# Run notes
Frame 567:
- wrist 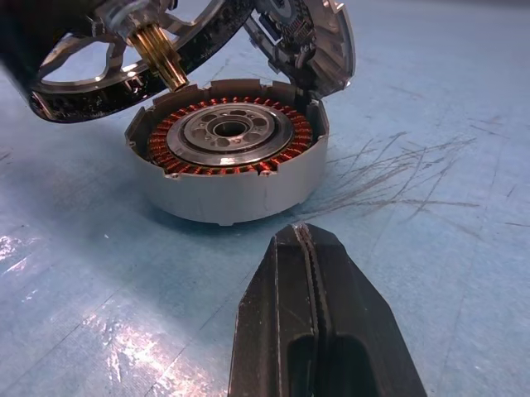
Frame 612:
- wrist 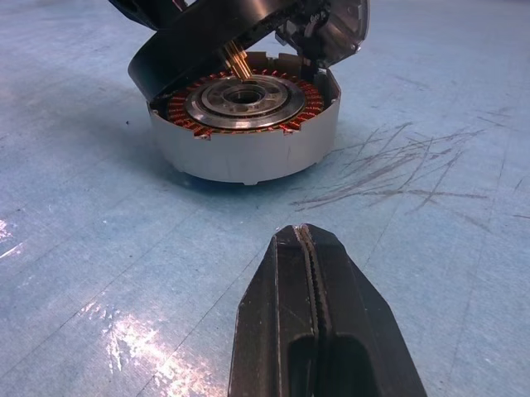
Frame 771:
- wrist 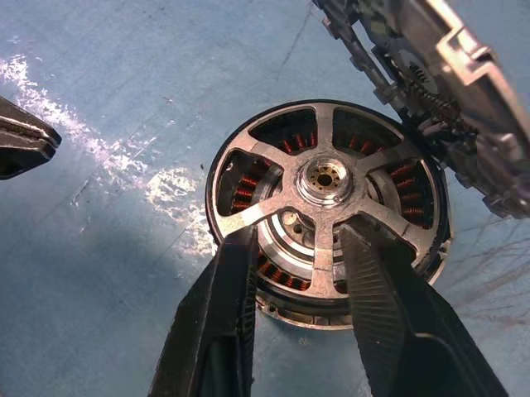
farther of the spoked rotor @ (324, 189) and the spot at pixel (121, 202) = spot at pixel (121, 202)
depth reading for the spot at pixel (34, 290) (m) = 0.168
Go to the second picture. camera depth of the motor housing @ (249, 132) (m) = 0.133
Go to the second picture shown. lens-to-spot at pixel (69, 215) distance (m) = 0.145
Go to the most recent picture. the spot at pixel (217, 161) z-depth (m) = 0.115
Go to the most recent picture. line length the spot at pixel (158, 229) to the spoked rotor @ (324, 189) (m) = 0.104
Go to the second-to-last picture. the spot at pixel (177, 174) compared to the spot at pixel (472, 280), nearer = spot at pixel (472, 280)
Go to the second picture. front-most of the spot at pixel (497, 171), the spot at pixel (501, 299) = spot at pixel (501, 299)
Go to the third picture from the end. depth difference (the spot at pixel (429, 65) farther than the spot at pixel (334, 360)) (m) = 0.217
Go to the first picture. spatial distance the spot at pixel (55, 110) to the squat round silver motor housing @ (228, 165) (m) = 0.071
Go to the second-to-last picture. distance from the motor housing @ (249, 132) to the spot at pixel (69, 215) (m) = 0.089
